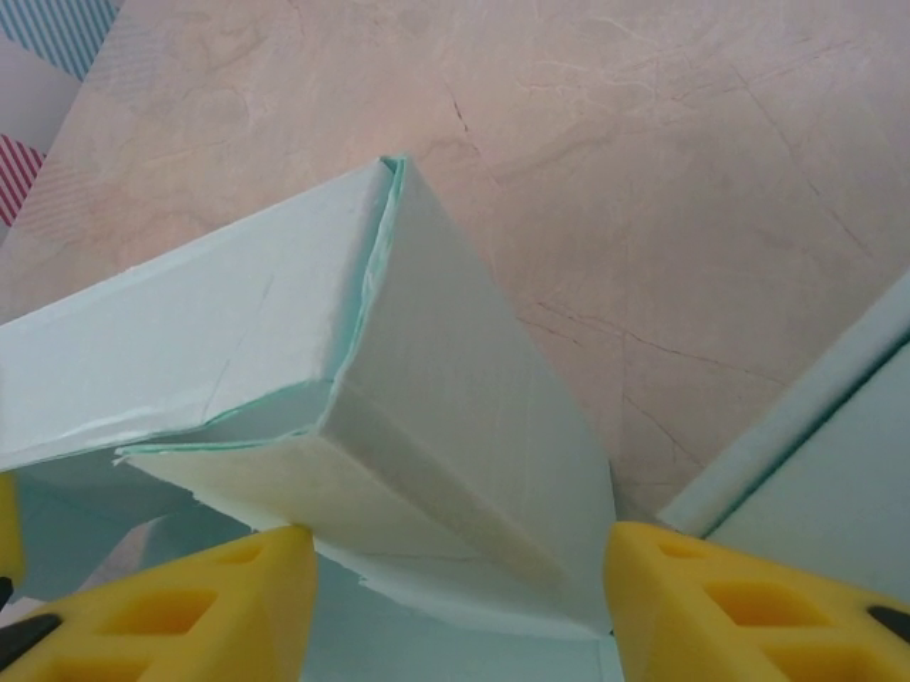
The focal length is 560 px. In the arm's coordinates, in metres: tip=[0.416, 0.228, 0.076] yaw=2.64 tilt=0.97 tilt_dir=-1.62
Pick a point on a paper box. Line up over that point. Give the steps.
Paper box: pixel (442, 412)
Going straight down, the gripper lands at: (457, 553)
Offset right in the image: about 0.010 m (measured parallel to the ground, though from here the point appears left of the landing spot)
Offset up in the image: about 0.019 m
Image right, in the arm's axes = (cos(yaw), sin(yaw)) = (cos(2.64), sin(2.64)) = (-0.877, 0.481)
Image up, in the arm's axes = (-sin(yaw), cos(yaw)) = (-0.481, -0.877)
Move = offset right * image right + offset up * image up = 0.010 * (-0.877, 0.481) + 0.019 * (-0.481, -0.877) = (-0.018, -0.012) m
Goal = tip + move = (0.416, 0.228) + (-0.018, -0.012) = (0.398, 0.216) m
Length of the move = sqrt((-0.018)^2 + (-0.012)^2) = 0.022 m
Lined up before the move (within 0.02 m)? 0.022 >= 0.02, so no
